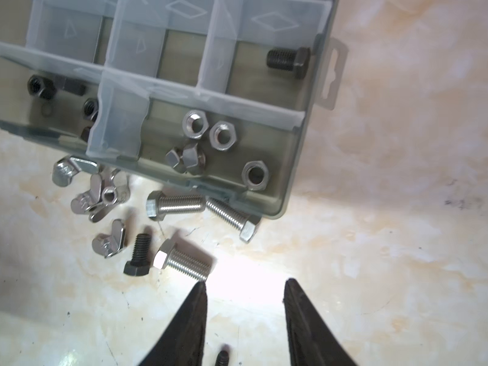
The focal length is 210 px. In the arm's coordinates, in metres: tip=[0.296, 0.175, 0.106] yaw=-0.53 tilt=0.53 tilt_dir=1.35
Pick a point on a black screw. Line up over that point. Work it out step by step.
Black screw: pixel (138, 255)
Spot straight below the gripper: (266, 242)
Error right in the image ≈ -0.121 m
Error up in the image ≈ -0.014 m
Image right, in the arm's axes = (cos(yaw), sin(yaw)) = (cos(-0.53), sin(-0.53)) = (0.863, -0.506)
Image up, in the arm's axes = (-sin(yaw), cos(yaw)) = (0.506, 0.863)
Move = error right · image right + error up · image up = -0.121 · (0.863, -0.506) + (-0.014) · (0.506, 0.863) = (-0.112, 0.049) m
New position = tip + move = (0.296, 0.175) + (-0.112, 0.049) = (0.184, 0.224) m
Distance to move = √((-0.112)² + 0.049²) = 0.122 m
Already lined up (within 0.02 m)? 0.122 ≥ 0.02, so no
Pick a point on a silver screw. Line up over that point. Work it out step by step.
Silver screw: pixel (182, 260)
Spot straight below the gripper: (266, 242)
Error right in the image ≈ -0.076 m
Error up in the image ≈ -0.016 m
Image right, in the arm's axes = (cos(yaw), sin(yaw)) = (cos(-0.53), sin(-0.53)) = (0.863, -0.506)
Image up, in the arm's axes = (-sin(yaw), cos(yaw)) = (0.506, 0.863)
Move = error right · image right + error up · image up = -0.076 · (0.863, -0.506) + (-0.016) · (0.506, 0.863) = (-0.074, 0.025) m
New position = tip + move = (0.296, 0.175) + (-0.074, 0.025) = (0.222, 0.200) m
Distance to move = √((-0.074)² + 0.025²) = 0.078 m
Already lined up (within 0.02 m)? 0.078 ≥ 0.02, so no
